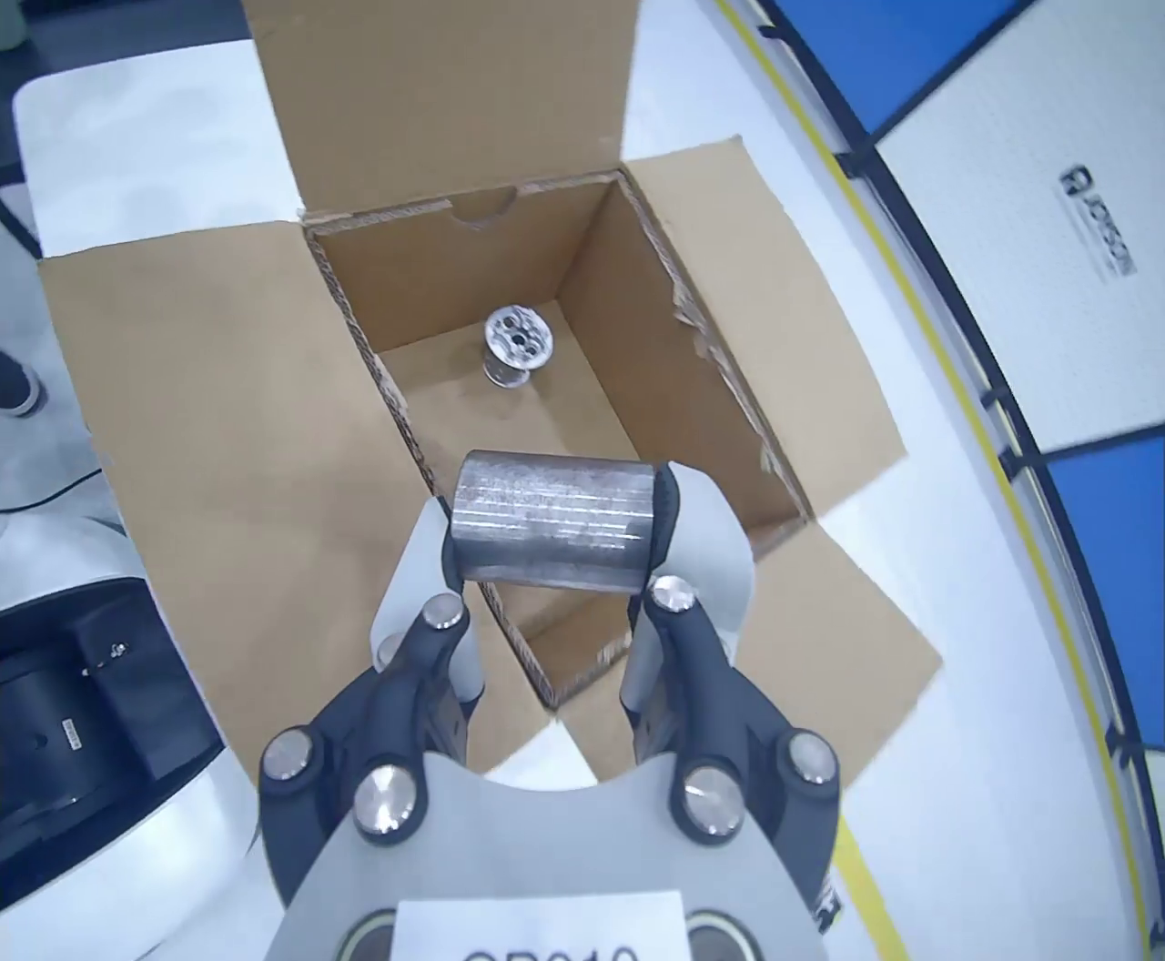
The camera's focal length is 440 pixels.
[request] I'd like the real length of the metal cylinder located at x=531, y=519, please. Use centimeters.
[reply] 4.9 cm
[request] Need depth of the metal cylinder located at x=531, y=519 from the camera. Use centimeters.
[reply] 10.8 cm
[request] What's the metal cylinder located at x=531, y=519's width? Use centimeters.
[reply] 3.3 cm
